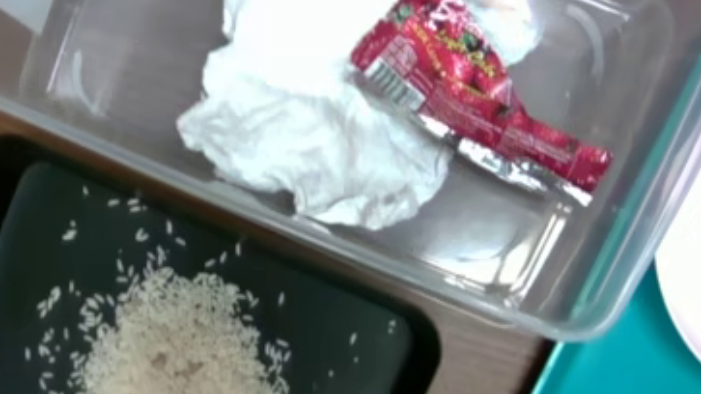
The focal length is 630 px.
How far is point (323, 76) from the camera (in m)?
0.323
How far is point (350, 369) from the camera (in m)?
0.355
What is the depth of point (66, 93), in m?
0.365
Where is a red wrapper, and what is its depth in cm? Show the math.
Pixel: (427, 58)
Edge pixels: (390, 13), (581, 204)
Size in pixels = sqrt((581 - 390)**2 + (204 - 13)**2) = 270 px
Real size ~ 13.1 cm
Depth = focal length * real size / size in pixels = 630 * 13.1 / 270 = 30.6 cm
